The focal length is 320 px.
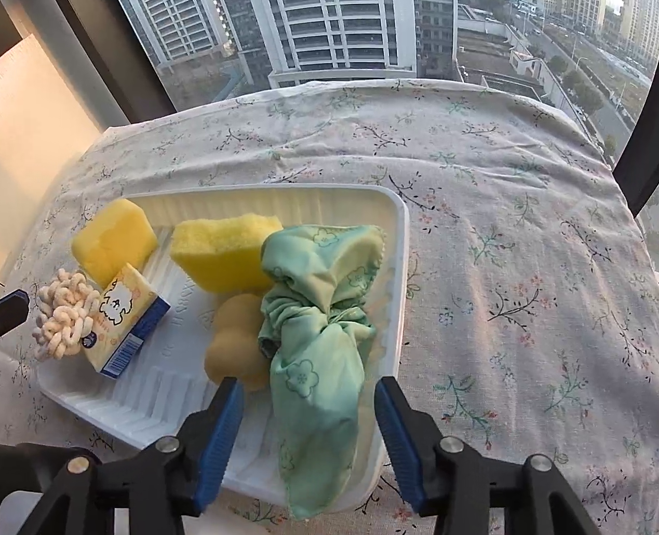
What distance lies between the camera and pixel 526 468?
5.9cm

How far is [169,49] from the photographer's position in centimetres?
60.9

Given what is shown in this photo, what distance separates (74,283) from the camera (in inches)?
6.95

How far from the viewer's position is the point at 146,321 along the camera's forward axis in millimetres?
197

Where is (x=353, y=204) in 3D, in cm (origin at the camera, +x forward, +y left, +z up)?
(21.8, -1.7, 4.4)

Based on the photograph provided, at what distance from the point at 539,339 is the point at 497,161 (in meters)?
0.169

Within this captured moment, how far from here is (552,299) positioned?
18.2cm

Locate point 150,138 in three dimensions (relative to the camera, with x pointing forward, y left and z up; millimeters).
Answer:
(371, 244, 189)

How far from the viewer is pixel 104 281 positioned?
8.09 inches

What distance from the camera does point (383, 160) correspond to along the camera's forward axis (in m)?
0.267

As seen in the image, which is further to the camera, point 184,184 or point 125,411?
point 184,184

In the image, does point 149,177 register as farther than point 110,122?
No

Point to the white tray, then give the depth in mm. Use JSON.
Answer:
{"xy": [398, 234], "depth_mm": 188}

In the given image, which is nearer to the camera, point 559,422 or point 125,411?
point 559,422

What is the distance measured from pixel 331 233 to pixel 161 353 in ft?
0.479

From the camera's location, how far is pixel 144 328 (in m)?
0.197

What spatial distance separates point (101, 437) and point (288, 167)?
0.275m
